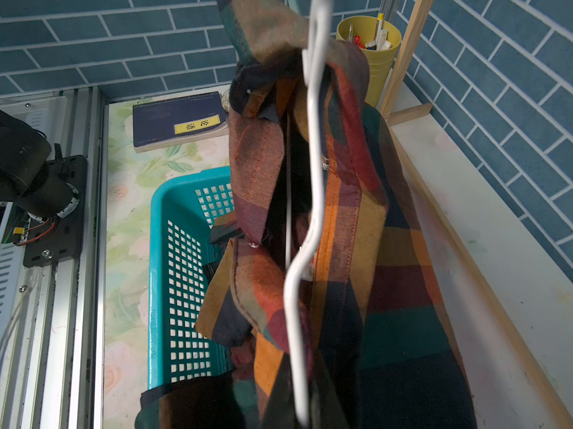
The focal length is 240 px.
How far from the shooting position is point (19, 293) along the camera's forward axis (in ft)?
1.170

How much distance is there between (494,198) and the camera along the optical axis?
0.466m

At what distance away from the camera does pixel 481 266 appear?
0.395 m

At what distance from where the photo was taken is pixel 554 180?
39.3cm

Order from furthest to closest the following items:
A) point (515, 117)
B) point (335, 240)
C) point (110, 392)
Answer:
point (515, 117), point (110, 392), point (335, 240)

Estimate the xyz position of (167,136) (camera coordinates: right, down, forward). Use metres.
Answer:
(-0.240, -0.147, 0.505)

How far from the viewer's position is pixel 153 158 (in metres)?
0.491

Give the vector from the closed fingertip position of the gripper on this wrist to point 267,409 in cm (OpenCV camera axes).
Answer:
(-1.0, -0.4, -2.9)

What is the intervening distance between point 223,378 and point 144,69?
0.632m

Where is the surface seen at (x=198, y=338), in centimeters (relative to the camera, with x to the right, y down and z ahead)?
(-10.6, 14.1, 29.2)

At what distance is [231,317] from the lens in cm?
28.2

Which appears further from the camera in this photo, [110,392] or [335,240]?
[110,392]

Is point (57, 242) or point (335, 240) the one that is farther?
point (57, 242)

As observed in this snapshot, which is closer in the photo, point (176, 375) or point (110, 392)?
point (176, 375)

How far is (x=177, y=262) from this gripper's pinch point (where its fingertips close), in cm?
25.2

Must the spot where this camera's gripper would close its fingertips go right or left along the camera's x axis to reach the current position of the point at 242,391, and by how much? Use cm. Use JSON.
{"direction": "left", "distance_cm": 5.4}

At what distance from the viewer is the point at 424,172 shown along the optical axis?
1.623 feet

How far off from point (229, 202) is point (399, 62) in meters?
0.380

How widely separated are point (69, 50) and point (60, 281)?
0.446 metres

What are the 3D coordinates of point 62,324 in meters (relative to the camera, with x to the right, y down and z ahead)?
(-0.307, 0.142, 0.340)

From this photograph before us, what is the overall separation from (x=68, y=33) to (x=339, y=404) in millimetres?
727

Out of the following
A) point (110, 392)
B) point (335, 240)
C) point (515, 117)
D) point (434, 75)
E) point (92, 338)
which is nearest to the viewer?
point (335, 240)

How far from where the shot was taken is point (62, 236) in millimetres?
390

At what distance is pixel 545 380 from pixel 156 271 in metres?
0.517

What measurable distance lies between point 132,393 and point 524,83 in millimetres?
742

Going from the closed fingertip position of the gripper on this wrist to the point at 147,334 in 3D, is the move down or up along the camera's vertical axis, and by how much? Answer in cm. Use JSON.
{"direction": "down", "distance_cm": 10.0}

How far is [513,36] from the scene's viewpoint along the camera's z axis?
0.402 meters
